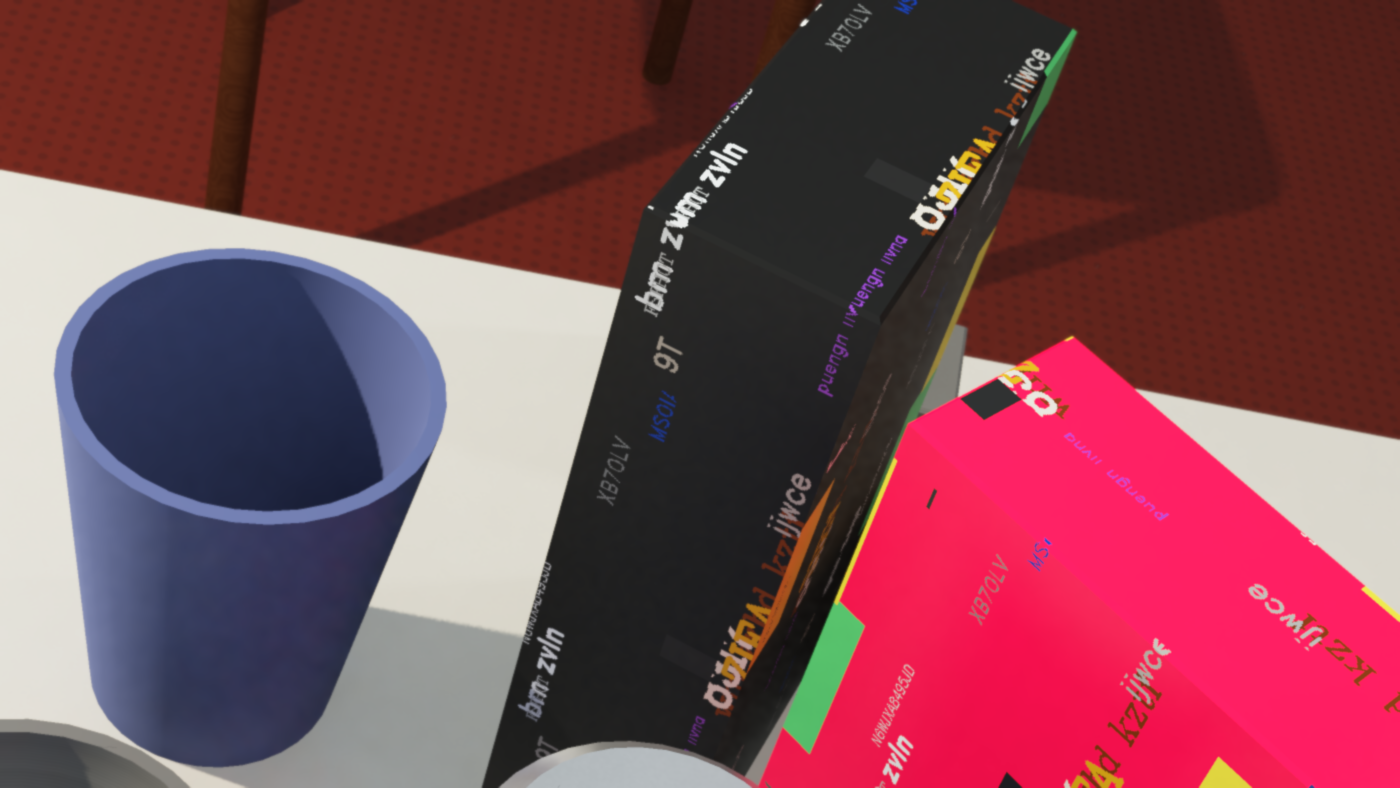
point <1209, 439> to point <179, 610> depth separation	18.4 cm
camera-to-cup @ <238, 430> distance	48.3 cm
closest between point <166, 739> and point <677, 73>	point <166, 739>
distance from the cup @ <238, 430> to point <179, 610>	5.9 cm
